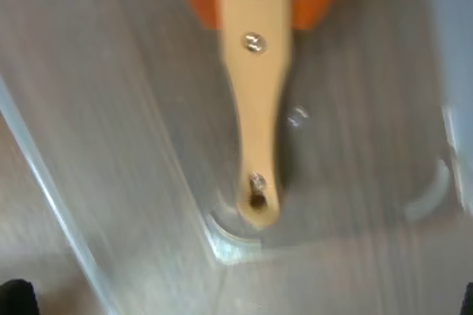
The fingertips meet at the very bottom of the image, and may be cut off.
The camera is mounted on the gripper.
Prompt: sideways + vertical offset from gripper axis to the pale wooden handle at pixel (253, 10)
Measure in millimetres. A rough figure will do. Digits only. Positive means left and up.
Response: -3, 41

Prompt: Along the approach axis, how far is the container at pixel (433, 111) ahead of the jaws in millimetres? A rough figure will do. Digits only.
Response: 157

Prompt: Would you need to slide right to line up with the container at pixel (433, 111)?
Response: yes

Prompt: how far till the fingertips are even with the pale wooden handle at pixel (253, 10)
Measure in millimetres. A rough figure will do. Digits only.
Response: 150

